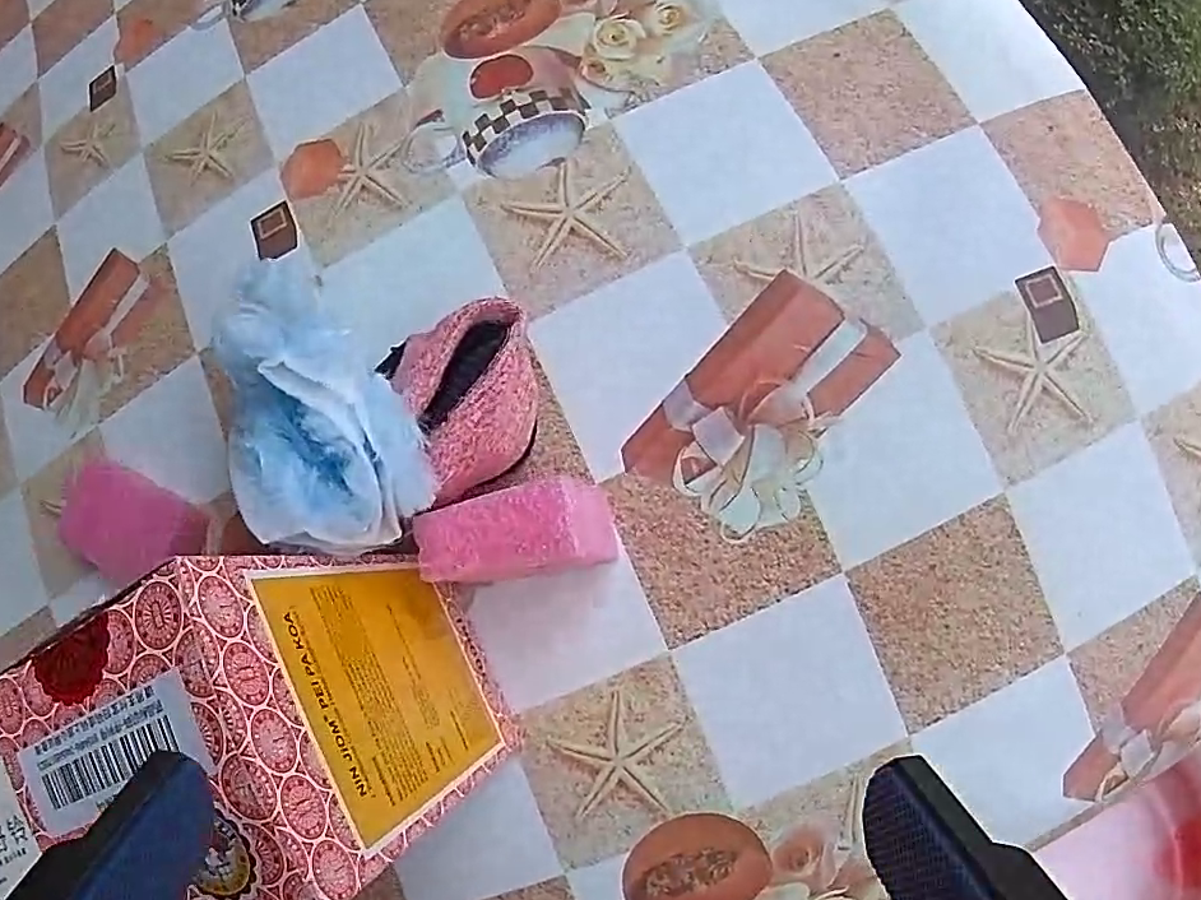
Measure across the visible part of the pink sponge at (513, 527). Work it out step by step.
Physical size ≈ 2.4 cm
Edge pixels: (506, 489), (522, 577)
Size in pixels = √((522 - 506)² + (577 - 489)²) = 89 px
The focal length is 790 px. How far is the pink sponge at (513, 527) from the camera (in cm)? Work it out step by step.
Distance from the camera = focal length · physical size / size in pixels = 790 · 2.4 / 89 = 21.3 cm
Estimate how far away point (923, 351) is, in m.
0.246
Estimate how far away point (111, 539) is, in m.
0.301
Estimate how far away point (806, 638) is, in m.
0.255
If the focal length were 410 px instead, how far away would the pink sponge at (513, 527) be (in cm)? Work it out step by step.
Distance from the camera = focal length · physical size / size in pixels = 410 · 2.4 / 89 = 11.1 cm
